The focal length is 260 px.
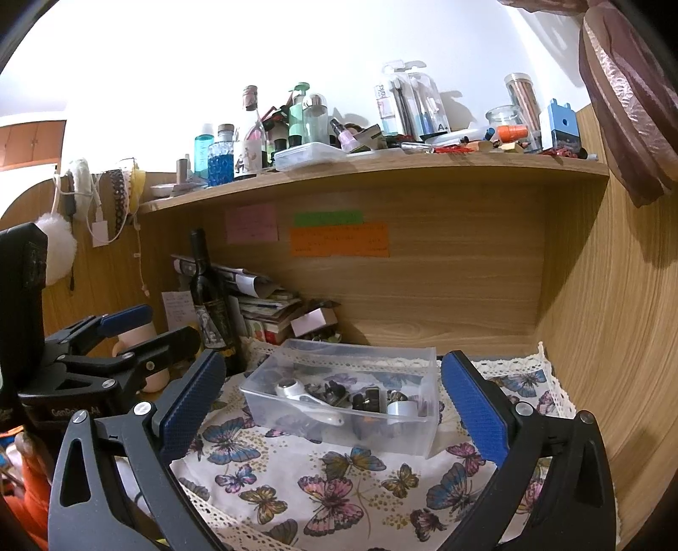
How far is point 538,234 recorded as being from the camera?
0.37 metres

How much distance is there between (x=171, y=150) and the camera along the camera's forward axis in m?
0.64

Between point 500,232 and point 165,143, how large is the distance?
96.2cm

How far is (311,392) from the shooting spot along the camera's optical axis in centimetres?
40.4

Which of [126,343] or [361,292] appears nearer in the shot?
[126,343]

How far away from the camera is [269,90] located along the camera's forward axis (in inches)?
19.43

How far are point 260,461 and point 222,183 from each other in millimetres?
404

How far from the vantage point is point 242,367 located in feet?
1.59

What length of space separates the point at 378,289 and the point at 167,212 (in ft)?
1.62

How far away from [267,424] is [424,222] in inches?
16.70

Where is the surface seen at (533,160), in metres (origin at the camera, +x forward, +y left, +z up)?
(0.190, -0.208, 0.125)

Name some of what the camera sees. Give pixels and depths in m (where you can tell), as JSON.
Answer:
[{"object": "dark wine bottle", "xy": [210, 297], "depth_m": 0.429}, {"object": "white rotary cutter", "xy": [305, 399]}, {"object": "butterfly-print cloth", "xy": [339, 479], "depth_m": 0.241}, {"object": "clear plastic box", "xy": [418, 432]}]

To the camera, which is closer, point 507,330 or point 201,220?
point 507,330

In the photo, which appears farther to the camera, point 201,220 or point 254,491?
point 201,220

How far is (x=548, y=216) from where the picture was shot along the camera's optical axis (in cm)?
34.2

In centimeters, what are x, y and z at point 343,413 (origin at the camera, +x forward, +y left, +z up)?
(27.3, -1.3, -15.1)

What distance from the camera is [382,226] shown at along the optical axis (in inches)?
18.85

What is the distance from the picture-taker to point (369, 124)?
0.44 metres
